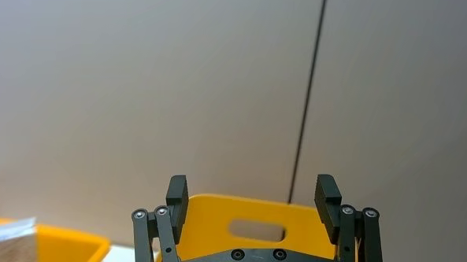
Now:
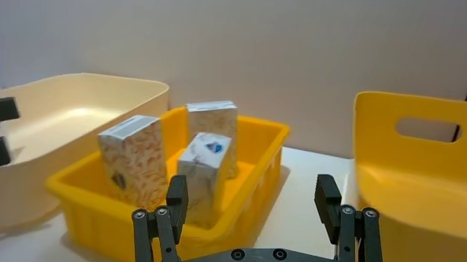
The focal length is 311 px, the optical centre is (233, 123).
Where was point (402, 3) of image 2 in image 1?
[227, 109]
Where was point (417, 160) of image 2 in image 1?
hidden
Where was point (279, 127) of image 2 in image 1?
[98, 242]
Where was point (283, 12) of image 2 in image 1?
[111, 107]
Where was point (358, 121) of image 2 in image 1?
[190, 226]
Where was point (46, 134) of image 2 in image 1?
out of view
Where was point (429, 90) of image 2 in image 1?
[259, 191]
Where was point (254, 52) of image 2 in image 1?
[84, 146]
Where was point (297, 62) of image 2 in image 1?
[130, 159]
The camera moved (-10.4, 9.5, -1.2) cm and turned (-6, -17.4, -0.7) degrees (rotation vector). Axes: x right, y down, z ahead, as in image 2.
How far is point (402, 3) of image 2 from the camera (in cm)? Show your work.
Same point in image 1: (227, 109)
Lens distortion: small
Without the rotation = (227, 109) rotated by (6, 17.4, 0.7) degrees = (325, 75)
Disparity in x = 325 - 402 = -77 px
Pixels from centre = 325 - 233 = 92 px
Depth = (focal length * move right - pixels from centre * move ahead) / disparity = (311 * (-10.4) - 92 * (-1.2)) / (-77) = (-3234.4 - (-110.4)) / (-77) = -3124 / (-77) = 40.6 cm
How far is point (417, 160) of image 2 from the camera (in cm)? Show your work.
Same point in image 1: hidden, so can't triangulate
Depth: about 43.3 cm
